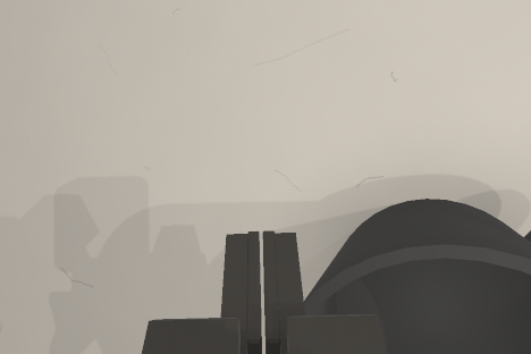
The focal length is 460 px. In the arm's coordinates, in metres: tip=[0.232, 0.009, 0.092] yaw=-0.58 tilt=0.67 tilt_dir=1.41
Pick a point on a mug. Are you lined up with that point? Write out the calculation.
Mug: pixel (443, 288)
Going straight down, the gripper lands at: (337, 207)
Offset right in the picture ≈ 0.044 m
Offset up in the picture ≈ -0.034 m
Picture right, in the arm's axes = (cos(yaw), sin(yaw)) = (cos(-0.58), sin(-0.58)) = (0.836, -0.548)
Picture up, in the arm's axes = (-sin(yaw), cos(yaw)) = (0.548, 0.836)
Move = offset right × picture right + offset up × picture up = 0.044 × (0.836, -0.548) + (-0.034) × (0.548, 0.836) = (0.018, -0.053) m
Target = tip + move = (0.232, 0.009) + (0.018, -0.053) = (0.250, -0.044) m
Distance to move = √(0.018² + (-0.053)²) = 0.056 m
Lined up (within 0.02 m)? 0.056 ≥ 0.02, so no
